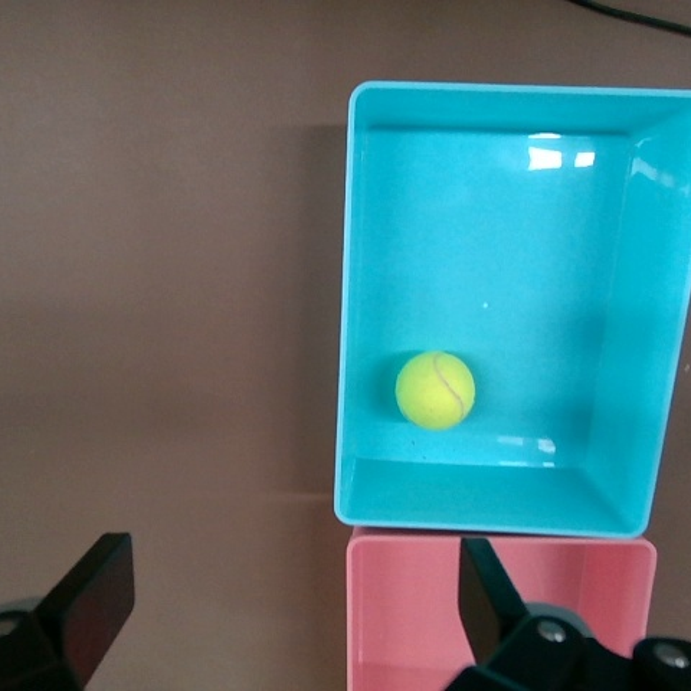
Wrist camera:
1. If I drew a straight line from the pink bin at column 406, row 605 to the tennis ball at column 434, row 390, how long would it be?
Close to 25.4cm.
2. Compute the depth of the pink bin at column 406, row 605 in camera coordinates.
Roughly 56.1cm.
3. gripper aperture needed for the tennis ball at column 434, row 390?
Probably around 6.6cm.
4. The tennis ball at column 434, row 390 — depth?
Looks like 44.4cm.
